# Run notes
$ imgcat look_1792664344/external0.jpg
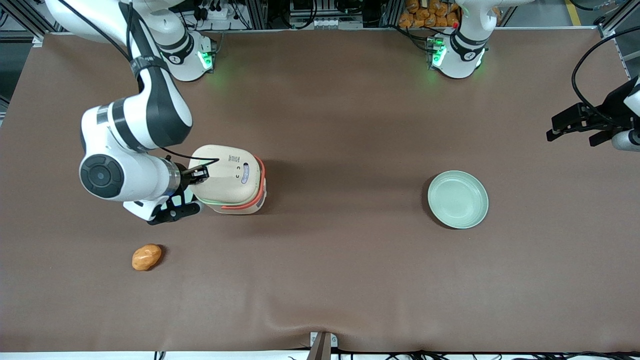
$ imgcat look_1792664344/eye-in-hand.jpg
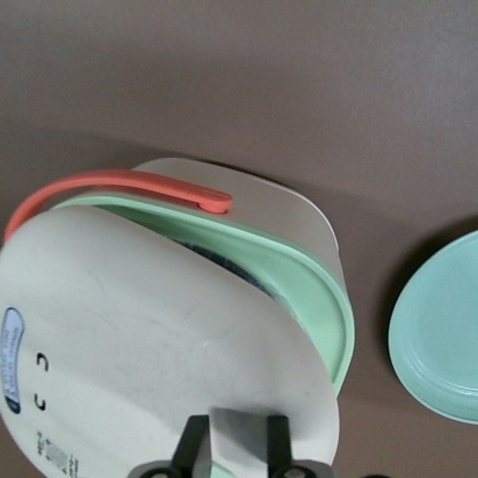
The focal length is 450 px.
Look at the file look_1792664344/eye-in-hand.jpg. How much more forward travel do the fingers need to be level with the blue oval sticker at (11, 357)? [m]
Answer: 0.055 m
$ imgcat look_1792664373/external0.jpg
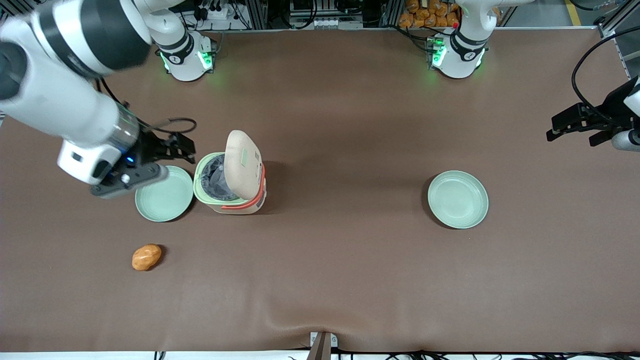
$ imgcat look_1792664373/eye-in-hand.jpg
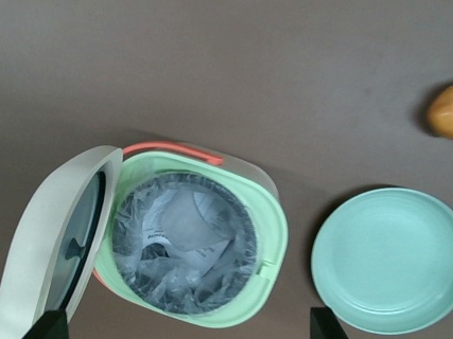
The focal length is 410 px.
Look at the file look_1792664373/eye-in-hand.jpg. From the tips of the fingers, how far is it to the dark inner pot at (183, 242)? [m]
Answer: 0.229 m
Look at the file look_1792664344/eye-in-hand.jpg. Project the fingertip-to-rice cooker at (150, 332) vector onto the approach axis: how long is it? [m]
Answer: 0.019 m
